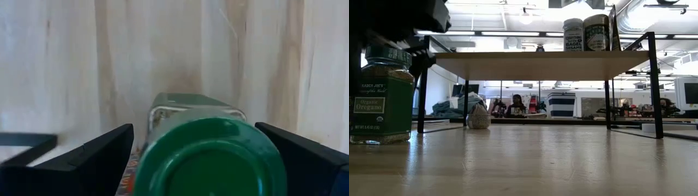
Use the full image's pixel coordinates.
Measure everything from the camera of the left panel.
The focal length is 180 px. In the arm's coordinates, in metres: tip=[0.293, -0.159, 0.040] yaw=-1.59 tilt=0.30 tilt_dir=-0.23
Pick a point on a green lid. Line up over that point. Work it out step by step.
Green lid: at (210, 160)
Going straight down, the gripper lands at: (191, 130)
Error right in the picture ≈ -0.003 m
Error up in the picture ≈ 0.002 m
Picture right, in the arm's axes = (cos(yaw), sin(yaw)) = (cos(-1.59), sin(-1.59)) = (-0.019, -1.000)
Picture up, in the arm's axes = (-sin(yaw), cos(yaw)) = (1.000, -0.019)
Move = error right × picture right + error up × picture up = -0.003 × (-0.019, -1.000) + 0.002 × (1.000, -0.019) = (0.002, 0.003) m
Goal = tip + move = (0.293, -0.159) + (0.002, 0.003) = (0.295, -0.156) m
Distance to move = √(0.002² + 0.003²) = 0.004 m
Lined up before moving (within 0.02 m)? 0.004 < 0.02, so yes
